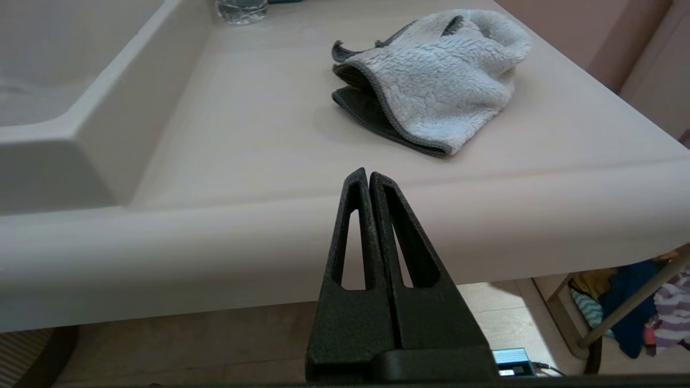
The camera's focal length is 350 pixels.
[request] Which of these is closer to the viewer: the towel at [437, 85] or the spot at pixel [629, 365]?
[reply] the towel at [437, 85]
